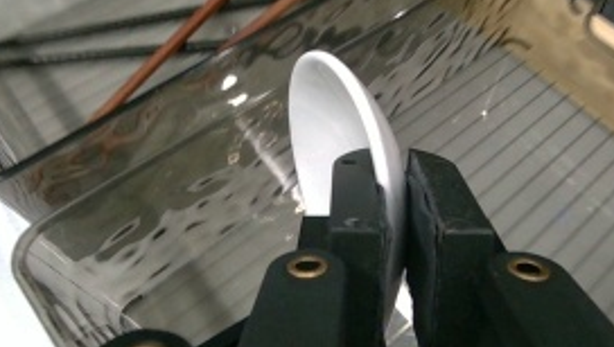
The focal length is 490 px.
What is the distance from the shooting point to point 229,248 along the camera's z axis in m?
0.218

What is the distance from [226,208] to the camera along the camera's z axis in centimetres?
20.7

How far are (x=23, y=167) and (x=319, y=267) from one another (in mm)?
119

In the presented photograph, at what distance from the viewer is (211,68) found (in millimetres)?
171

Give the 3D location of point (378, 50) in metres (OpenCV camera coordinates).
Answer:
(0.028, -0.048, 0.190)

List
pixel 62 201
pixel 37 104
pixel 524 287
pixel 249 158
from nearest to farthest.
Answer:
pixel 524 287 → pixel 62 201 → pixel 249 158 → pixel 37 104

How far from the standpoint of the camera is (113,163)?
0.172m

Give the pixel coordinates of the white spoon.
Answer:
[335, 118]

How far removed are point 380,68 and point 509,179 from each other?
8.6 cm

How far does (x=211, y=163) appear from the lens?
0.580ft

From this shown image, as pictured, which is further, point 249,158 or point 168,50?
point 168,50

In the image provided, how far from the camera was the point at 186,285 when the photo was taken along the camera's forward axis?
21.0 centimetres

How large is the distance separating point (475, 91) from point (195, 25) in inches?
6.18

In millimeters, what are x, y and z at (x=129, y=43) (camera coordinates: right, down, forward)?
(-97, -72, 275)

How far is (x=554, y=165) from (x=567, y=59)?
0.063 m

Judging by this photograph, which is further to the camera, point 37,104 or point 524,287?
point 37,104

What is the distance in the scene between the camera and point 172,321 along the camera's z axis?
0.203 meters

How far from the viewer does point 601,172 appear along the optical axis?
23.1 cm
